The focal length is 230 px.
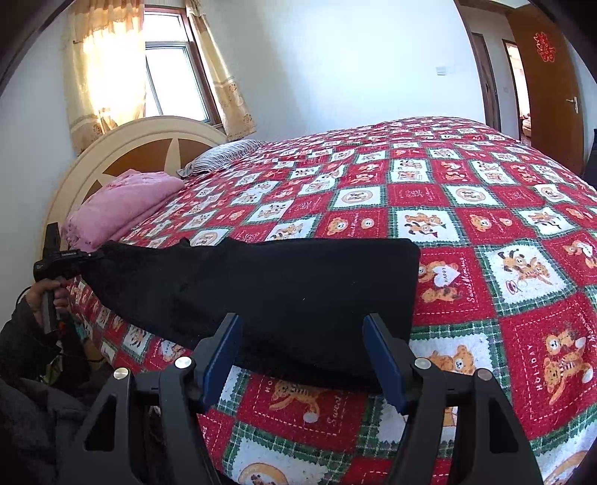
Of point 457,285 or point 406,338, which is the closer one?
point 406,338

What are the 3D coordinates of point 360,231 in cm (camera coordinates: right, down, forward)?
(7.3, -3.1, 27.4)

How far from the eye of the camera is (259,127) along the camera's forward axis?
2.331 meters

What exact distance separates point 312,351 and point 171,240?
1.402ft

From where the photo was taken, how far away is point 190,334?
210 millimetres

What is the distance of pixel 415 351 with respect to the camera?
135mm

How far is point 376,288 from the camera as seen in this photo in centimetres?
17.4

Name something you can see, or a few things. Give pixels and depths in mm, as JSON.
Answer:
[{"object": "striped pillow", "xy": [224, 156], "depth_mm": 1305}, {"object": "folded pink blanket", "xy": [123, 209], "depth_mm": 682}, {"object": "round headboard", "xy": [149, 149], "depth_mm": 1106}]

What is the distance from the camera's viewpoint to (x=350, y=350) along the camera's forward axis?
5.58 inches

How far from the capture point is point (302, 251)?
0.236 metres

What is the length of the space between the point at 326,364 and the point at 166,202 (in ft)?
3.257

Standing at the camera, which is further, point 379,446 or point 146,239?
point 146,239

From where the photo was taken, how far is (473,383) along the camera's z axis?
57 mm

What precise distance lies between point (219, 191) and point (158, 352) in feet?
1.911

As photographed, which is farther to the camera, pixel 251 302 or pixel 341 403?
pixel 251 302

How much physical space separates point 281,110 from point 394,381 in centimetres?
266.5

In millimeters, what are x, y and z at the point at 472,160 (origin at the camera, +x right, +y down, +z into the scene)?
(401, -226, 391)

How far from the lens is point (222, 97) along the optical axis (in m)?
1.588
